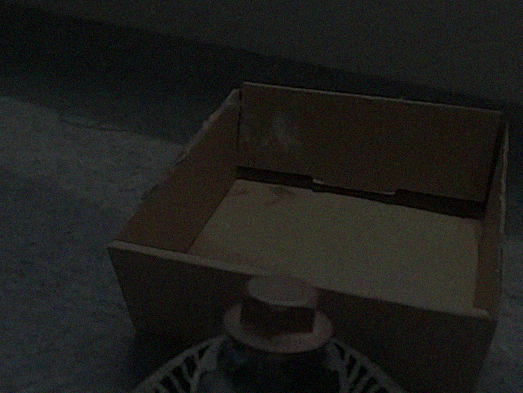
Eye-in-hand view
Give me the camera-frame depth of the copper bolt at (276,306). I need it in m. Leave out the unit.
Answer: 0.101
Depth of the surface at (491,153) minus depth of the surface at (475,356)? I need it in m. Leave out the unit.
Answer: 0.101
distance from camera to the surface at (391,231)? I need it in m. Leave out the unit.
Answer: 0.314
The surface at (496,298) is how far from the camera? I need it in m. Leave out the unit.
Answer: 0.209
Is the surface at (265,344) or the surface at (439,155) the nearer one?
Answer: surface at (265,344)
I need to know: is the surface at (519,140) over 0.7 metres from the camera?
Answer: no
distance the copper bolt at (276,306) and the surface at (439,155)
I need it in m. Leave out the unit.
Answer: 0.241
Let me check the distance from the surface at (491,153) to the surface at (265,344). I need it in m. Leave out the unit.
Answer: 0.246
